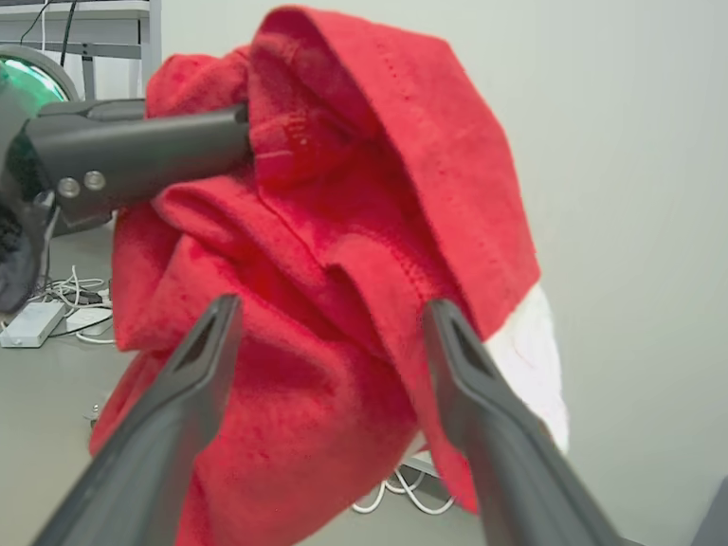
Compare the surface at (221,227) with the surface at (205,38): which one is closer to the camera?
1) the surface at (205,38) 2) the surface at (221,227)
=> 2)
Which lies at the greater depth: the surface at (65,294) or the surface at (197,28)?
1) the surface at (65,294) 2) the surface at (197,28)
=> 1)
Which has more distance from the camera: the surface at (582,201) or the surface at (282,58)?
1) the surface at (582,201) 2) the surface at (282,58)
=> 1)
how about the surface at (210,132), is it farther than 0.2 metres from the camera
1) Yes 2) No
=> 2)
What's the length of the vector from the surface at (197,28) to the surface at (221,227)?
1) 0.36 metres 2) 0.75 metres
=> 2)
